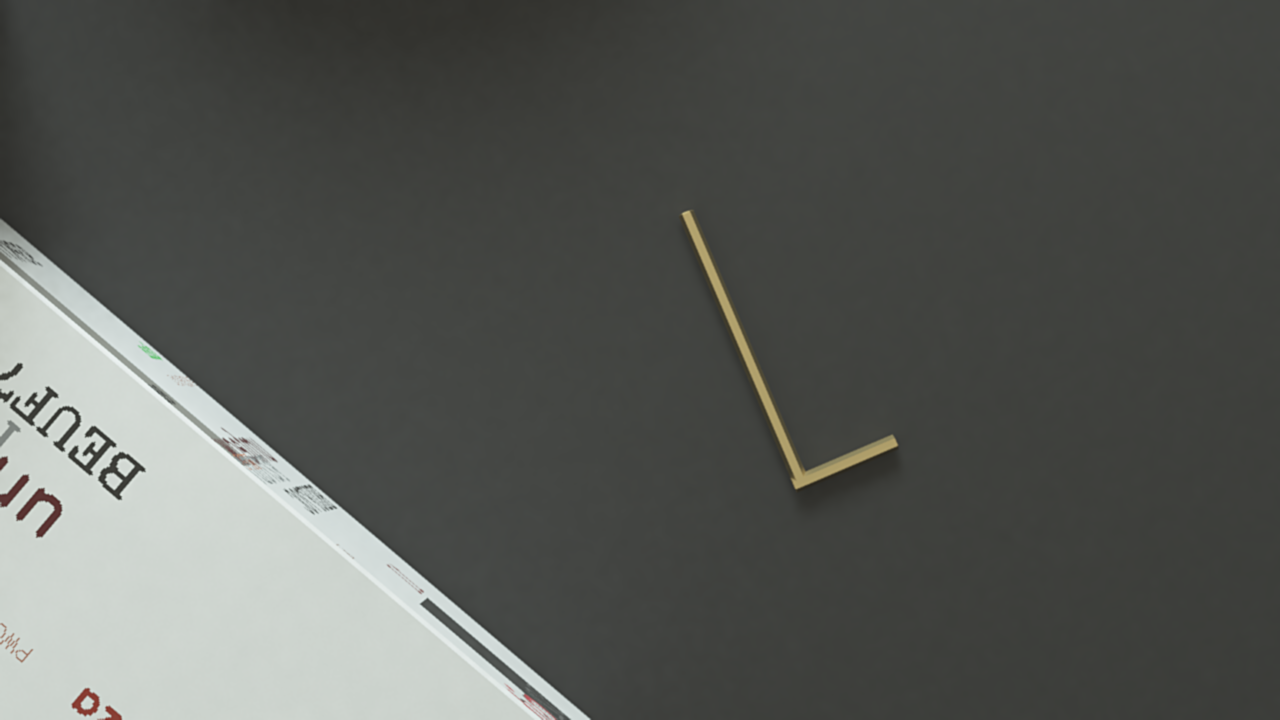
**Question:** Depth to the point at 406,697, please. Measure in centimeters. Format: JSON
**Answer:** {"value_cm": 59.9}

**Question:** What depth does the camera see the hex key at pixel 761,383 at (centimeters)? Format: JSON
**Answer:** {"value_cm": 67.3}

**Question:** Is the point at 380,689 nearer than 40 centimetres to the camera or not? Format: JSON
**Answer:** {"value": false}

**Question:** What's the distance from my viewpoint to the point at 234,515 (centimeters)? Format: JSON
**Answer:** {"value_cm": 60.0}

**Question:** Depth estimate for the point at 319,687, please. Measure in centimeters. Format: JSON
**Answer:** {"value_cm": 59.9}

